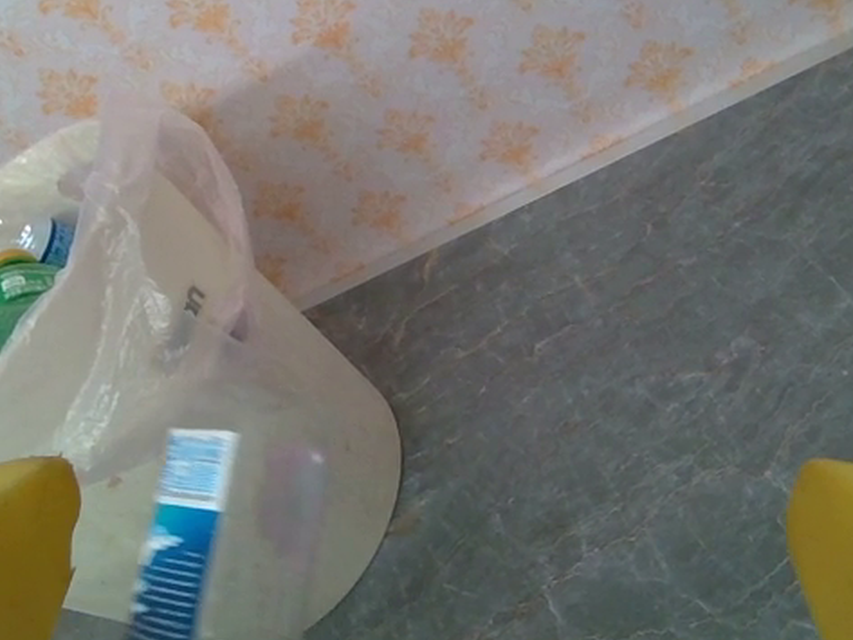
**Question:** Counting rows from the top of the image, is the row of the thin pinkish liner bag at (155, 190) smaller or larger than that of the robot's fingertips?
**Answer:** smaller

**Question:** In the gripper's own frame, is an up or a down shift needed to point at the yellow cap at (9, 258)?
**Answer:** down

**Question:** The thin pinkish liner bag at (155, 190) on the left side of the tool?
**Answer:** yep

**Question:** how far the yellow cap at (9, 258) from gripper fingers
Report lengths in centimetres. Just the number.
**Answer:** 41.2

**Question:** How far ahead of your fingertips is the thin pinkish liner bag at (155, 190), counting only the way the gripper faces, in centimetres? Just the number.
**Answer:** 24.1

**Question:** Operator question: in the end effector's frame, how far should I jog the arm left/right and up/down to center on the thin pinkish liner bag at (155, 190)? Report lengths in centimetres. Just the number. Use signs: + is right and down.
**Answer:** [-13.2, 5.8]

